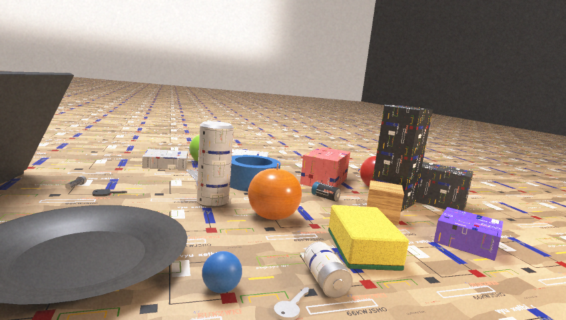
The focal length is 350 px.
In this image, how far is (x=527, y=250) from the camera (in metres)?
0.52

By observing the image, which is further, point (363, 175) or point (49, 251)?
point (363, 175)

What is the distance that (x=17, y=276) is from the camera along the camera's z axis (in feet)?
1.10

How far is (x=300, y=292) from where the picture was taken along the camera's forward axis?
0.36m

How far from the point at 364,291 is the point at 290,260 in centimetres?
9.4

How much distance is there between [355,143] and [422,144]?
2.331 ft

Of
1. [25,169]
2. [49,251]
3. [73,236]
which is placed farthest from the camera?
[25,169]

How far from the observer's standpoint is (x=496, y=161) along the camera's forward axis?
1.26 meters

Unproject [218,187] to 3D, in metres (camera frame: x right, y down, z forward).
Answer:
(-0.103, 0.044, 0.559)

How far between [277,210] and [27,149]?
44.9cm

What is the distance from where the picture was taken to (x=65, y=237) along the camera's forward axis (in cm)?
42.0

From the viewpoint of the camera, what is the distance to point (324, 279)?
350 mm

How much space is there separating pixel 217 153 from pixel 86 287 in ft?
0.88

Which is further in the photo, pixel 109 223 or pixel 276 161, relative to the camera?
pixel 276 161

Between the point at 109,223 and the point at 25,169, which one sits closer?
the point at 109,223

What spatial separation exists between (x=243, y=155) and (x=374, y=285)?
0.43 m

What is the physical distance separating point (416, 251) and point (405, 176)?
17.1 cm

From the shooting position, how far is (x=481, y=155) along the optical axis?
4.484 feet

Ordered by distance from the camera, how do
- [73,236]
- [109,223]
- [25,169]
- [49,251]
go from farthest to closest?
[25,169]
[109,223]
[73,236]
[49,251]

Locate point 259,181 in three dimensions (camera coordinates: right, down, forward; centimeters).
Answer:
(-3.4, 3.2, 51.7)

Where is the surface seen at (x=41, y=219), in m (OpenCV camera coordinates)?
(-0.296, 0.073, 0.431)

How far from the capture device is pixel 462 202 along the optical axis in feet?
2.15

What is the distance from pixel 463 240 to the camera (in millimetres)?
496
